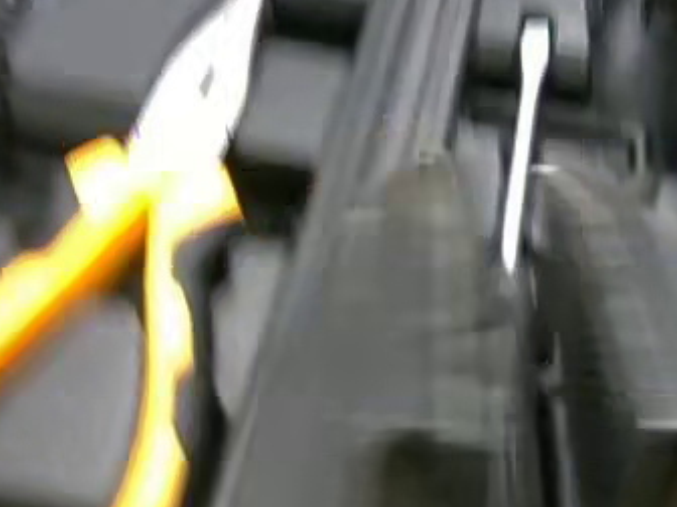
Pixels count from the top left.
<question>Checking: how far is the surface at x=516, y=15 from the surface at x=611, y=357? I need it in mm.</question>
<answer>about 162 mm</answer>
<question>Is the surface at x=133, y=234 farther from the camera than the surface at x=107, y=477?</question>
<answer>yes</answer>
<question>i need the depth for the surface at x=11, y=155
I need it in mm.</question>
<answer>about 185 mm</answer>
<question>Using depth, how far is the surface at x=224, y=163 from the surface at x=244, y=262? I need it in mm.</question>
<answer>about 28 mm</answer>
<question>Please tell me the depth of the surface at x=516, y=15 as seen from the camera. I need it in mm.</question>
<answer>about 202 mm</answer>
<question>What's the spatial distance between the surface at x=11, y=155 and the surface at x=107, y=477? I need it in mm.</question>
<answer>about 85 mm</answer>
